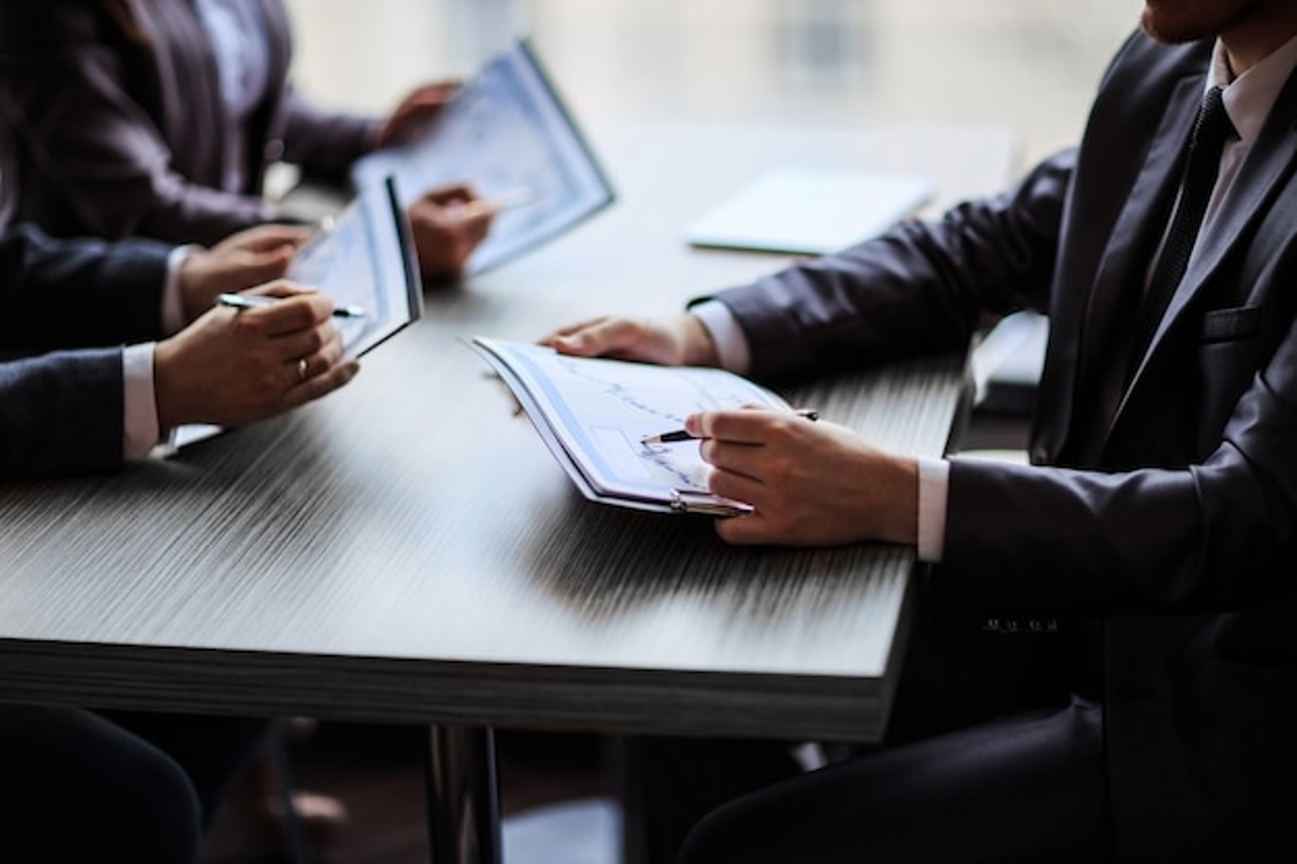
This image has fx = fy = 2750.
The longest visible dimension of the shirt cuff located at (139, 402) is 0.09 m.
